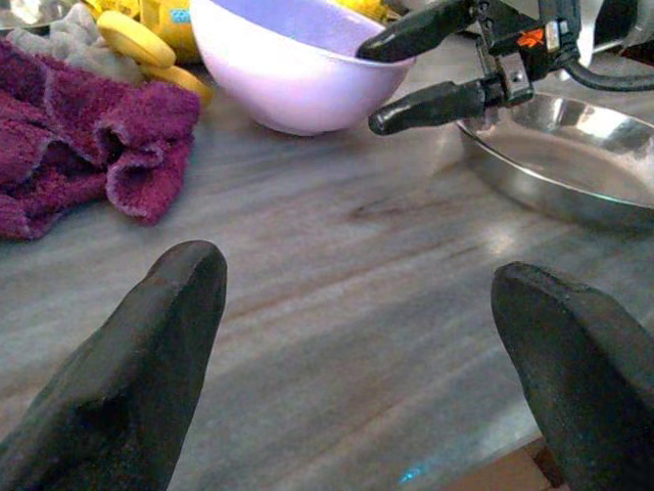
Question: dist pixel (192,327) to pixel (635,340)? Give it in centimeters. Roughly is fine. Number only.
Answer: 7

Question: Is pixel (192,327) out past 19 centimetres from the camera? Write 1 for yes and 0 for no.
Answer: 0

Question: please estimate depth for pixel (601,372)
Give it in centimeters. Roughly is fine. Number only.
Answer: 6

